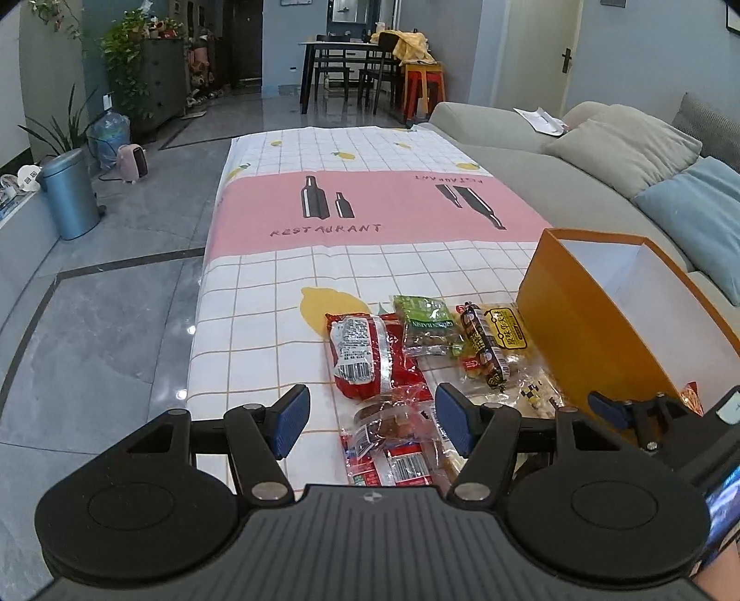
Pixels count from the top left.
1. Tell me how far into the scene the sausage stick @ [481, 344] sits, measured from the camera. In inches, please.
11.6 inches.
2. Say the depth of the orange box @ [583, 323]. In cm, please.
27.6 centimeters.
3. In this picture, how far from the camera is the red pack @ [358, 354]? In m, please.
0.293 meters.
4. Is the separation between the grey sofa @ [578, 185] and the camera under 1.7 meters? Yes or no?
Yes.
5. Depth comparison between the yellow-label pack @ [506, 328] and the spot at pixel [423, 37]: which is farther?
The spot at pixel [423, 37].
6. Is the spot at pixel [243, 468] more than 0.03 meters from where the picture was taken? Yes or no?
Yes.
